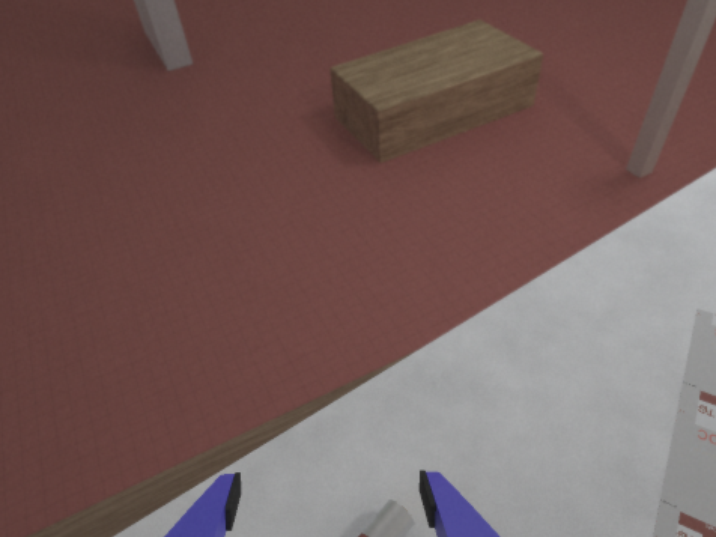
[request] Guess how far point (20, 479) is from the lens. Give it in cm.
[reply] 118 cm, roughly.
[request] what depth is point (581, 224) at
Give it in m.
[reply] Maybe 1.64 m.
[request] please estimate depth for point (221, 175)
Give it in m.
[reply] Somewhere near 1.94 m.
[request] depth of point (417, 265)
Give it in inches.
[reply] The camera is 62 in from point (417, 265).
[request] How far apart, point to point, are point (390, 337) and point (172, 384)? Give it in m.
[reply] The distance is about 0.57 m.
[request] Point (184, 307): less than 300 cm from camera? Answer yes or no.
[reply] Yes.
